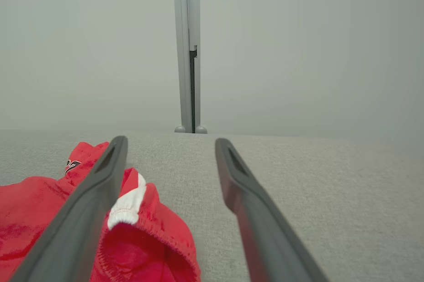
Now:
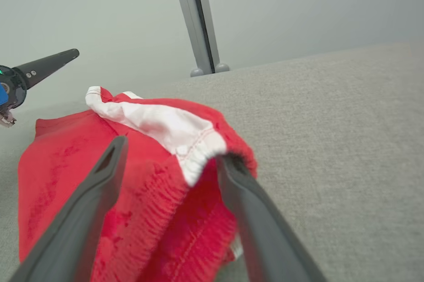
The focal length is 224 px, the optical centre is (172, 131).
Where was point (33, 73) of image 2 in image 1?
moved
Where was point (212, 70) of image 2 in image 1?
[193, 130]
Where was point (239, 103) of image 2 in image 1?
[214, 158]
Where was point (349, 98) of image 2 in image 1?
[284, 167]
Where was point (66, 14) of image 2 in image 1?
[83, 59]
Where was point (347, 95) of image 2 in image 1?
[283, 165]
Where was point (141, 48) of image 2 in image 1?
[139, 100]
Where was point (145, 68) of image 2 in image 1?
[138, 116]
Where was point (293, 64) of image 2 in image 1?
[253, 139]
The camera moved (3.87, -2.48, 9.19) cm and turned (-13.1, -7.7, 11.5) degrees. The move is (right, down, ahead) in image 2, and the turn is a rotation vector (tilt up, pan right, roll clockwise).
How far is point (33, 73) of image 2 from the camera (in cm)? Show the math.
In image 1: it moved, so can't triangulate
Depth by eye: about 26.9 cm
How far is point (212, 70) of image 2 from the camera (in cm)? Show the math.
In image 1: (193, 130)
Lens distortion: small
Corrected for the turn = (193, 130) rotated by (13.1, 7.7, -11.5) degrees = (219, 70)
Disparity in x = 219 - 212 = 7 px, too small to triangulate
Depth by eye: about 64.1 cm
